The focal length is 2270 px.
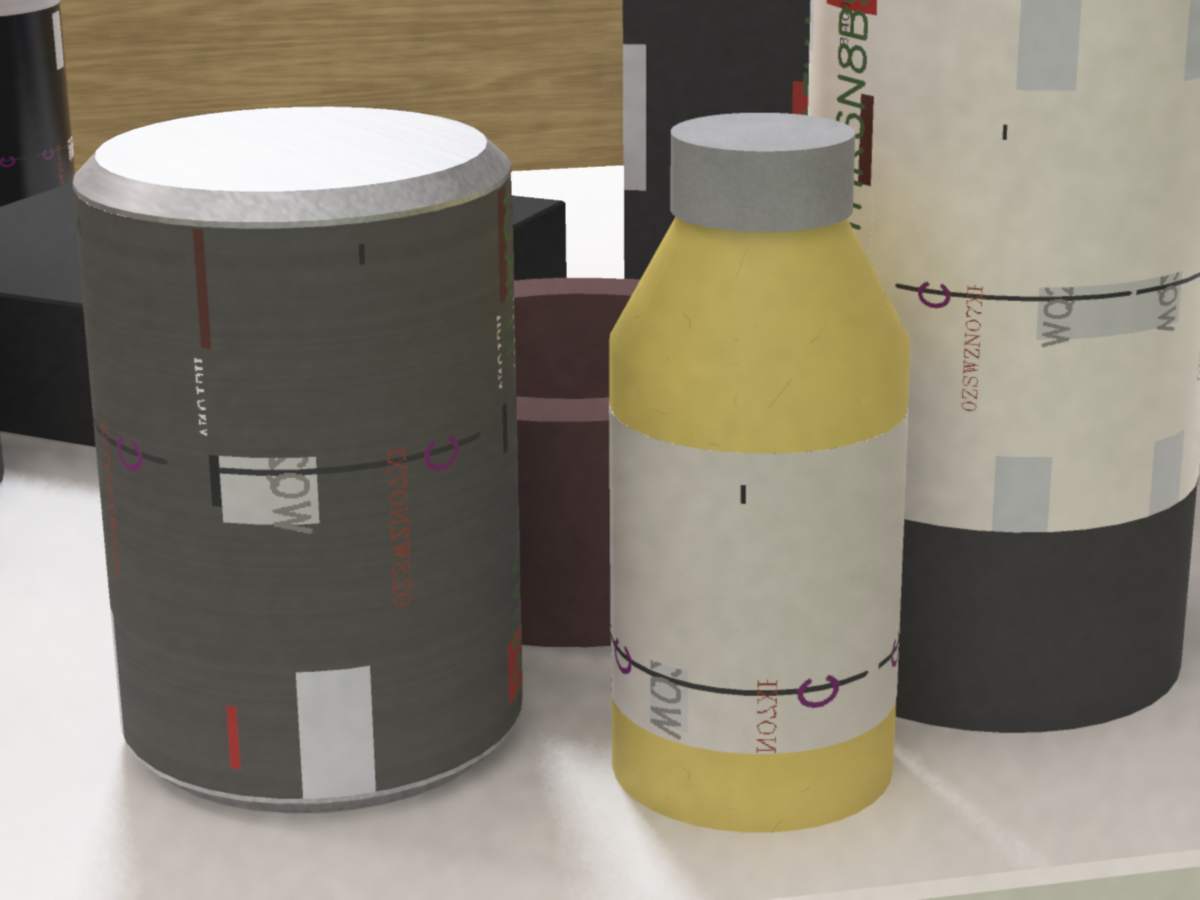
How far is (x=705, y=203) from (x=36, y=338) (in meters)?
0.26

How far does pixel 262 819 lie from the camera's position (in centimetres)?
39.0

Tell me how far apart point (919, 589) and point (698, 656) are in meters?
0.06

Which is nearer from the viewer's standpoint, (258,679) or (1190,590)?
(258,679)

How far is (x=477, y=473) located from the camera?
15.14 inches

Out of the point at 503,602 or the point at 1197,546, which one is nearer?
the point at 503,602

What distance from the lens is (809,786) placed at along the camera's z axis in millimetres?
383

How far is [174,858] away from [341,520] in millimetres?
64

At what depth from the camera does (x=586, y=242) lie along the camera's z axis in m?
0.76

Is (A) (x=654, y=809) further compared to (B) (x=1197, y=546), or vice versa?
(B) (x=1197, y=546)

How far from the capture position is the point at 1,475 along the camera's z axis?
546 millimetres

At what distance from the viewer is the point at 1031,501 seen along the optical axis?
40.3 cm

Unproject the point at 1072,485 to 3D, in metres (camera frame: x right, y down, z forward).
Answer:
(0.084, 0.006, 0.402)

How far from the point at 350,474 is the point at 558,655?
0.10 m

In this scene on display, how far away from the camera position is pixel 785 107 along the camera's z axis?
536mm

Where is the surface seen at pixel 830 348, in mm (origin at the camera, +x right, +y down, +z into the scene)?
(37, -16, 360)

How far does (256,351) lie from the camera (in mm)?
359

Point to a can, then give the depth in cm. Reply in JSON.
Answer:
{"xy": [306, 449], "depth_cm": 36.5}
